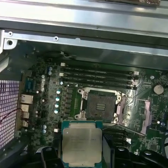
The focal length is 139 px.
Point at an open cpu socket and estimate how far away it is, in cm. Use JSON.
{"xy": [102, 105], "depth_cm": 29.3}
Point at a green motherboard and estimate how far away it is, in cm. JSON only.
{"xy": [50, 105], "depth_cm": 30.1}
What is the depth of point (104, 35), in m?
0.144
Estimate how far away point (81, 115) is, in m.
0.295
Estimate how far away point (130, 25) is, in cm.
31.3
